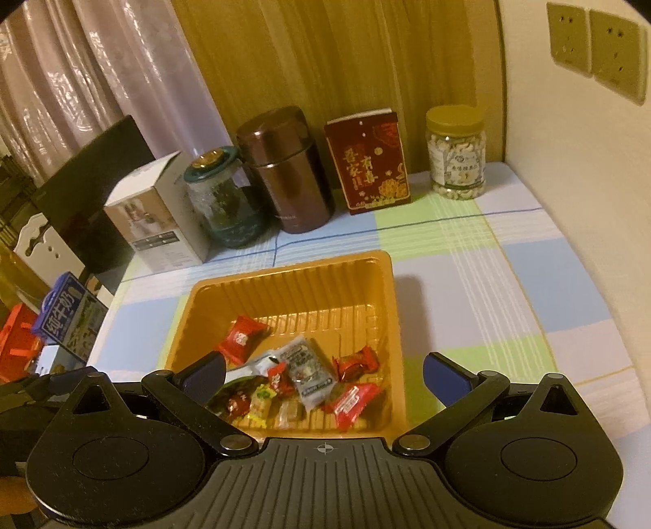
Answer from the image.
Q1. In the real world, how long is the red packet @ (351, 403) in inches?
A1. around 1.8 in

